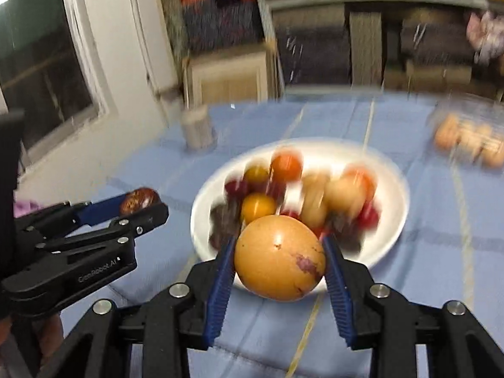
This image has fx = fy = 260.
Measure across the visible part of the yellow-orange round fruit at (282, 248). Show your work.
Real size: about 3.8 cm
Opposite edges: (270, 299), (291, 216)
Size in pixels = sqrt((291 - 270)^2 + (299 - 216)^2) = 86 px
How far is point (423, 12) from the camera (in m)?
0.935
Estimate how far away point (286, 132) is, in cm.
52.5
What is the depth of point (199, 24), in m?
1.439
